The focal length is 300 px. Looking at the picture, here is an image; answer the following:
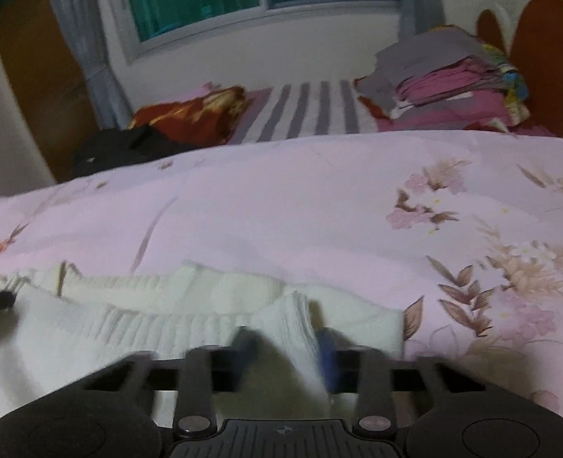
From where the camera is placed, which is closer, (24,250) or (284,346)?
(284,346)

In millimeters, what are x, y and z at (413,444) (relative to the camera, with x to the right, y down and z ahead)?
(26, 41, 44)

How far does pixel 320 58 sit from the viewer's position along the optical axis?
147.4 centimetres

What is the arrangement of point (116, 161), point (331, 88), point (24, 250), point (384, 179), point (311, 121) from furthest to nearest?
point (331, 88) → point (311, 121) → point (116, 161) → point (24, 250) → point (384, 179)

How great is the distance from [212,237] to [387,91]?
1.129m

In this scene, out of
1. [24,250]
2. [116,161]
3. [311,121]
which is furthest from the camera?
[311,121]

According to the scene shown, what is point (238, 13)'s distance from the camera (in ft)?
4.519

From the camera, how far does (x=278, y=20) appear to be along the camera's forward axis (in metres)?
1.379

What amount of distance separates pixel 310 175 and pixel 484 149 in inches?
7.66

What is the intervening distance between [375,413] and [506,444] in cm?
3.2

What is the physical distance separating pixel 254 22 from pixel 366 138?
59.59 inches

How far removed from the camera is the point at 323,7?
4.275 ft

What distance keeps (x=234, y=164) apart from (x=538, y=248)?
298 millimetres

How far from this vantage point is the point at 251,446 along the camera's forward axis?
0.154ft

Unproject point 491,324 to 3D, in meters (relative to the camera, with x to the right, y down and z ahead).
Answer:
(0.123, 0.052, 0.141)

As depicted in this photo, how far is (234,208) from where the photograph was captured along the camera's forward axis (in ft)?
0.864

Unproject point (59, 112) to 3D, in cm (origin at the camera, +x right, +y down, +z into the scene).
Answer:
(-161.9, -91.1, 170.9)

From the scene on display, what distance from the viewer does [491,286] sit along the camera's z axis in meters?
0.160

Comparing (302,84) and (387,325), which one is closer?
(387,325)

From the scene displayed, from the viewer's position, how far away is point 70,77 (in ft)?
5.072

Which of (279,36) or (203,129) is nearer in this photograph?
(203,129)

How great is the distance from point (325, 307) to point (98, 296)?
0.180 meters

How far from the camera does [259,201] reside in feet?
0.868
